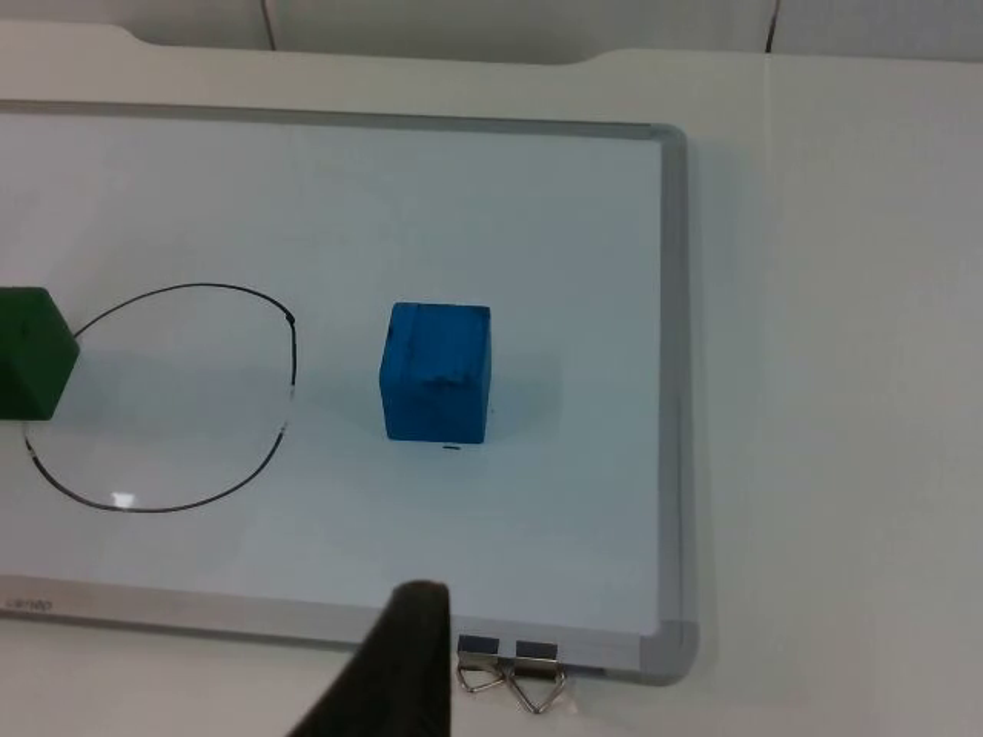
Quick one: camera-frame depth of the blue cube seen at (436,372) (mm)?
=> roughly 442 mm
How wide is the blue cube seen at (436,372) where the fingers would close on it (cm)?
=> roughly 5.2 cm
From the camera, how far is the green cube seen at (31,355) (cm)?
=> roughly 48.0 cm
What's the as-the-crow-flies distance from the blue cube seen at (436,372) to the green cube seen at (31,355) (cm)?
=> roughly 21.1 cm
